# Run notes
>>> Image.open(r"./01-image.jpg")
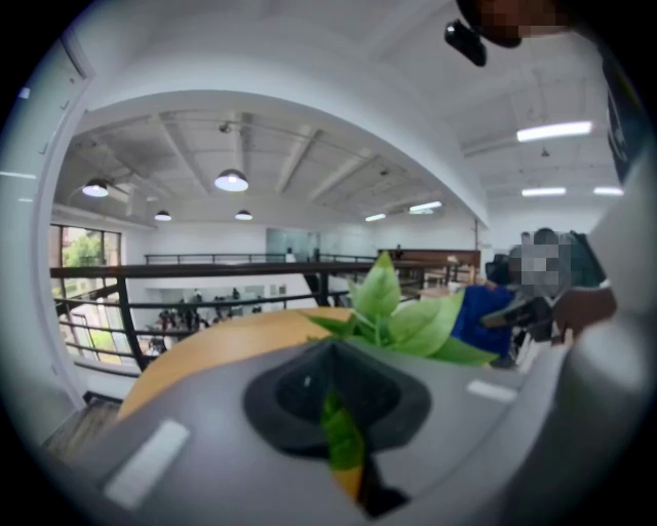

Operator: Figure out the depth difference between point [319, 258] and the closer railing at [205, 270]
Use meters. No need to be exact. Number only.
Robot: 6.1
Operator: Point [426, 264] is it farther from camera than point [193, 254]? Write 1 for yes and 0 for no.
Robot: 0
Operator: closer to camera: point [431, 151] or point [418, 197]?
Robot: point [431, 151]
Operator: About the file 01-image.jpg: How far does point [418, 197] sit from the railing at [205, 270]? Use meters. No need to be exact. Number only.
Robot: 6.5
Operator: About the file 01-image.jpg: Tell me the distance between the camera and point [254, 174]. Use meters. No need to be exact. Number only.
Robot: 4.4
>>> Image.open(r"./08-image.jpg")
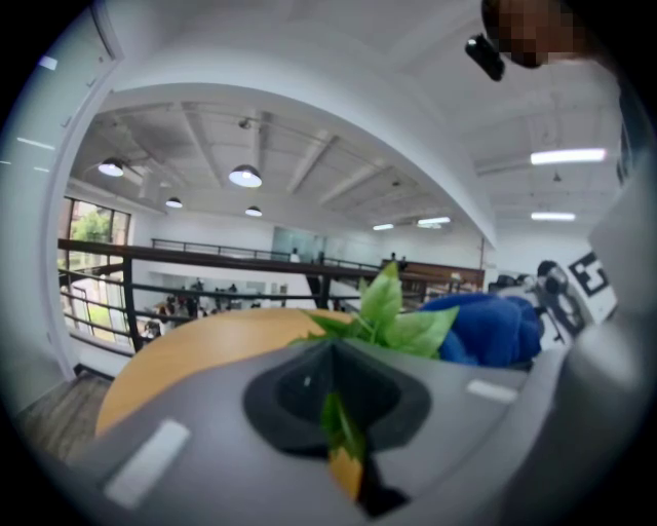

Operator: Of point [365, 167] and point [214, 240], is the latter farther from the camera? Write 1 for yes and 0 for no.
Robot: 1
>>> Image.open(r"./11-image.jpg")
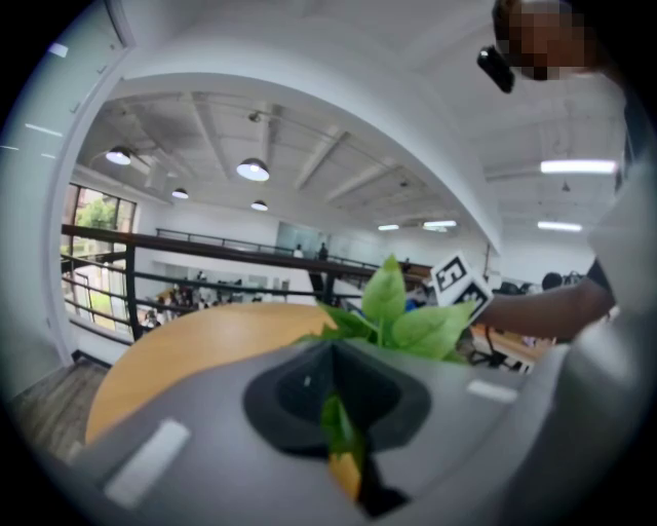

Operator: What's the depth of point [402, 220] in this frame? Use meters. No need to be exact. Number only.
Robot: 6.2
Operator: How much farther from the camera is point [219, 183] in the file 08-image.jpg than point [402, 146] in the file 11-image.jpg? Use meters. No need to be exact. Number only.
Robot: 3.3
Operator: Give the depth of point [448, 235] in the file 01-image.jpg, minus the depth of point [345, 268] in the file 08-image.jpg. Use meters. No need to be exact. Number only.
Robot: 3.9
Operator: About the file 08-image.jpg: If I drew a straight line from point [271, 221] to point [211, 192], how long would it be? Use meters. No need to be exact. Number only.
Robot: 2.6
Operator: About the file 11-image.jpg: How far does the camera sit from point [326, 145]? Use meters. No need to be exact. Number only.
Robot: 3.1
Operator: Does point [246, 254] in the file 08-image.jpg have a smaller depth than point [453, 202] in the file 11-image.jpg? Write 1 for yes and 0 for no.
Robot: 0
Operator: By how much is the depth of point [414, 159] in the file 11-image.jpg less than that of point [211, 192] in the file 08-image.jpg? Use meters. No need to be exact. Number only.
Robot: 3.5
